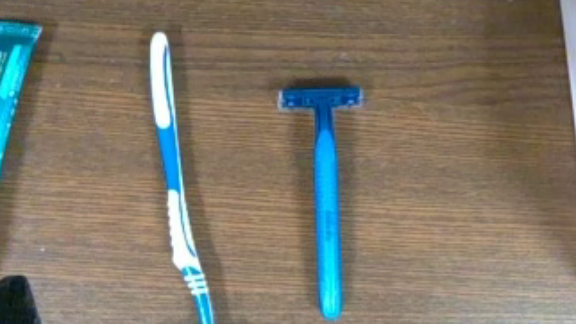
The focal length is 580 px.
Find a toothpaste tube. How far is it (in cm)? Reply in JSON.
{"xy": [4, 38], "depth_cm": 28.6}
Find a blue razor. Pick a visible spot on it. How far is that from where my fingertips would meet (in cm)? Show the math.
Where the fingertips would meet: at (319, 306), depth ≈ 9.5 cm
Blue razor: at (321, 99), depth ≈ 29.6 cm
Ahead = object depth - fingertip depth = 29.6 - 9.5 = 20.1 cm
Right of the fingertips ≈ -0.1 cm
Down from the fingertips ≈ -3.4 cm
Total distance = sqrt(ahead^2 + right^2 + down^2) = sqrt(20.1^2 + (-0.1)^2 + (-3.4)^2) = 20.4 cm
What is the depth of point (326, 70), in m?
0.308
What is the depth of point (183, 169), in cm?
29.3
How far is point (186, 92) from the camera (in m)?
0.300
